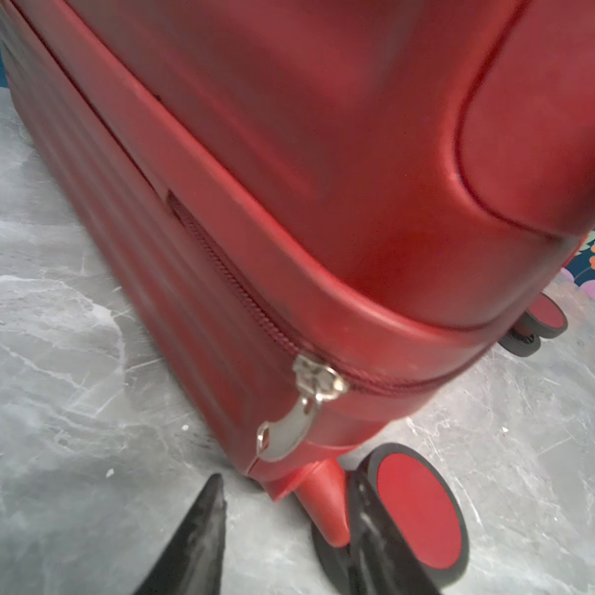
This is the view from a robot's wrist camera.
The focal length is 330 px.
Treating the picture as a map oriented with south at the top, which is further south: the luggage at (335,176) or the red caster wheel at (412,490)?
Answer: the luggage
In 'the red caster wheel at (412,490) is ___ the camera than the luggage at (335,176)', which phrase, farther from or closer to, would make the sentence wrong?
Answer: closer to
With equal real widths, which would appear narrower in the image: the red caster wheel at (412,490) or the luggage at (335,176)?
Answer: the red caster wheel
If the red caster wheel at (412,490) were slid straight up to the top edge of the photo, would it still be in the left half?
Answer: no
